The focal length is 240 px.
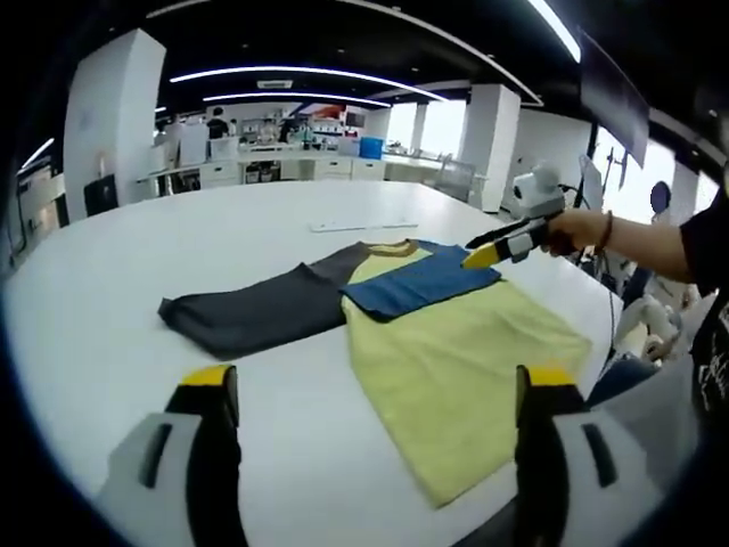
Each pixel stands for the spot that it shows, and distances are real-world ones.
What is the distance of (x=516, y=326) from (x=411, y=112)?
732.0cm

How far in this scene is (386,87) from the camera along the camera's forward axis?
5.436 metres

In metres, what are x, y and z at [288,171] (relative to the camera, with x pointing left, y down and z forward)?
(1.776, -1.992, 4.475)

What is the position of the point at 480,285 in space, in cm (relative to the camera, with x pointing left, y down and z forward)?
(-19.2, 3.2, 41.0)

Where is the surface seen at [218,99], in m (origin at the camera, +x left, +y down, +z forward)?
(4.176, -4.484, 4.191)

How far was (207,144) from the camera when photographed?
1638 millimetres

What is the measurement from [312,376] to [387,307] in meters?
0.145

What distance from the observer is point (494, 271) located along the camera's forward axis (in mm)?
459

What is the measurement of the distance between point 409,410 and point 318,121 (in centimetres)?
669.5

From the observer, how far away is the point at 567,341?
293 mm

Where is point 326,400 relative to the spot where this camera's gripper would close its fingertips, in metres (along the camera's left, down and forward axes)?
(0.043, 0.075, 0.076)

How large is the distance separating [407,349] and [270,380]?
0.158 m

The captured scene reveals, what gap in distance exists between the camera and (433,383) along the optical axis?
231 mm

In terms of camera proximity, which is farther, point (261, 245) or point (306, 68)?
point (306, 68)

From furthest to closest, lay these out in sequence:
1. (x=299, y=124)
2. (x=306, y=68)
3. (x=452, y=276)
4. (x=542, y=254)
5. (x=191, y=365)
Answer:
(x=299, y=124)
(x=306, y=68)
(x=542, y=254)
(x=452, y=276)
(x=191, y=365)

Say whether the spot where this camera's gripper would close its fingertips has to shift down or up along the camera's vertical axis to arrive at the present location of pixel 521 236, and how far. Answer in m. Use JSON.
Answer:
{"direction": "up", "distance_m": 0.095}

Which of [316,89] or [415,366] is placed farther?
[316,89]

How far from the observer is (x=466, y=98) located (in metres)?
4.502

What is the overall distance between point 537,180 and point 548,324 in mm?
241

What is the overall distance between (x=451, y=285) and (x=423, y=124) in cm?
682.9

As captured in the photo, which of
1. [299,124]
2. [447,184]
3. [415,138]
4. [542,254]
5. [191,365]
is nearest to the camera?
[191,365]

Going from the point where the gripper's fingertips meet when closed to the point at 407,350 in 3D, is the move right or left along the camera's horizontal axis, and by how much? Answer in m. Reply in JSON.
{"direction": "right", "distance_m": 0.041}

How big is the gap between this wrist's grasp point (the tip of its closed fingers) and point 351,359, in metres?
0.137

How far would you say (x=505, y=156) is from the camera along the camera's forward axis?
3786 millimetres

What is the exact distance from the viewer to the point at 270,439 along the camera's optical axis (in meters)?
0.154

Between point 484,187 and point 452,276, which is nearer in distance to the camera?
point 452,276

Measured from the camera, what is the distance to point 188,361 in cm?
19.5
